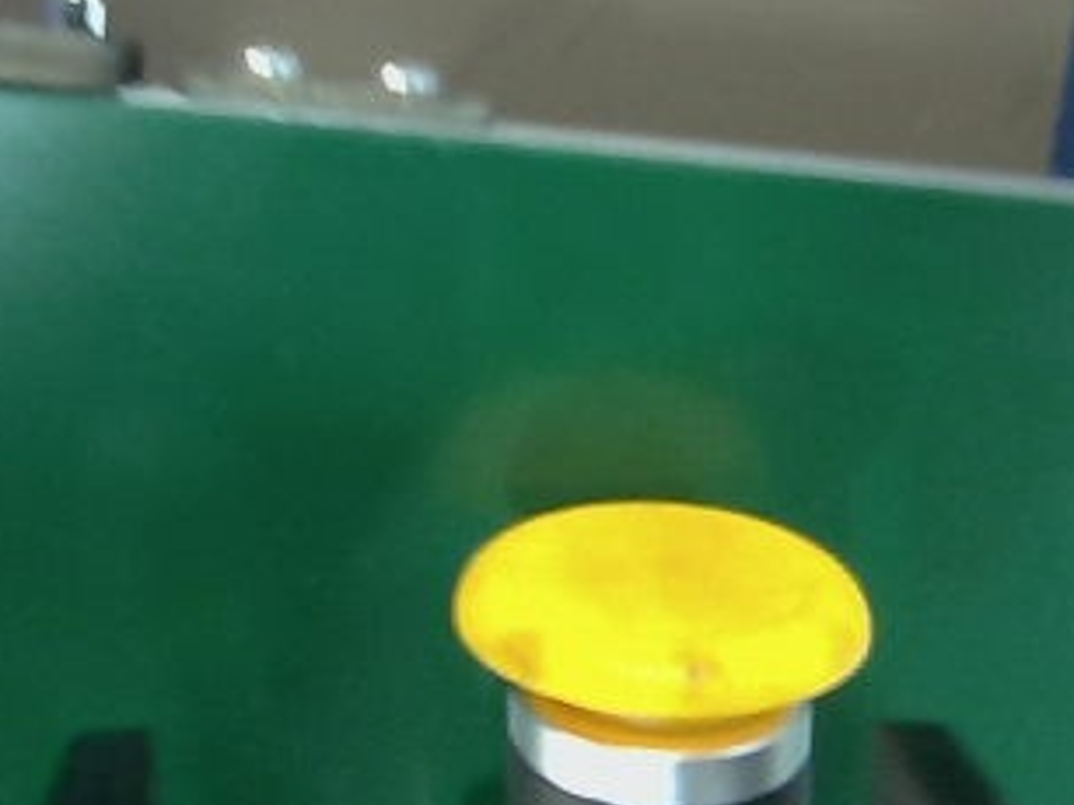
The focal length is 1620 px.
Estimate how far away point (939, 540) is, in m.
0.180
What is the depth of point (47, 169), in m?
0.167
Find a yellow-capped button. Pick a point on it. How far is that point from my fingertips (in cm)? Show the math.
Where the fingertips would meet: at (502, 802), depth ~ 16.0 cm
Yellow-capped button: at (673, 617), depth ~ 15.9 cm
Ahead = object depth - fingertip depth = 15.9 - 16.0 = -0.1 cm
Right of the fingertips ~ 1.7 cm
Down from the fingertips ~ -1.8 cm
Straight-line distance = sqrt(ahead**2 + right**2 + down**2) = sqrt((-0.1)**2 + 1.7**2 + (-1.8)**2) = 2.5 cm
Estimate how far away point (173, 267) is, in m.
0.170
